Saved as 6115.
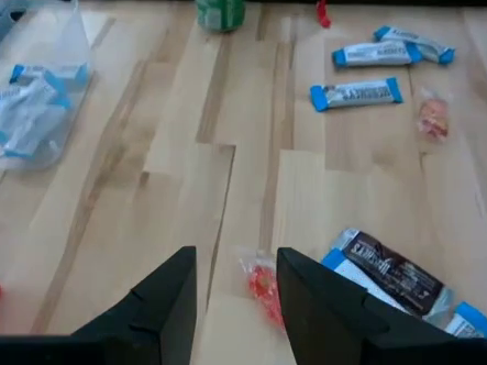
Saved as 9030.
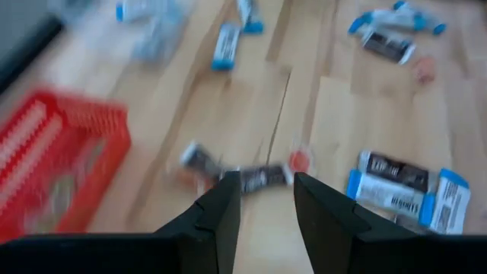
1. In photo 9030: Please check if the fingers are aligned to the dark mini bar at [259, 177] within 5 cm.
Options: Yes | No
No
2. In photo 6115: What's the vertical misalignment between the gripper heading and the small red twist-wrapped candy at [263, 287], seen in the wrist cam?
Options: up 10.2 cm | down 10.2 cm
down 10.2 cm
